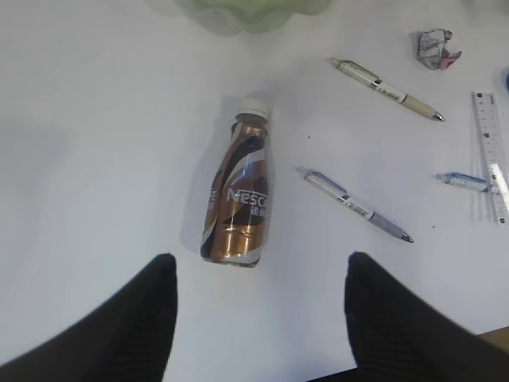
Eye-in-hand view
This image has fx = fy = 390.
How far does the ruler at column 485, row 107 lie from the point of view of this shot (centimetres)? ~46.4 centimetres
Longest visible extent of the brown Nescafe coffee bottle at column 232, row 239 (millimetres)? ~163 millimetres
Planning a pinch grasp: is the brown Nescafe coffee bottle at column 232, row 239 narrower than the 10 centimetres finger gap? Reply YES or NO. YES
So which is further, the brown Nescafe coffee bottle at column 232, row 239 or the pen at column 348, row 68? the pen
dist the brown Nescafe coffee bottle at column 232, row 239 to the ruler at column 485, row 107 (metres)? ~0.341 metres
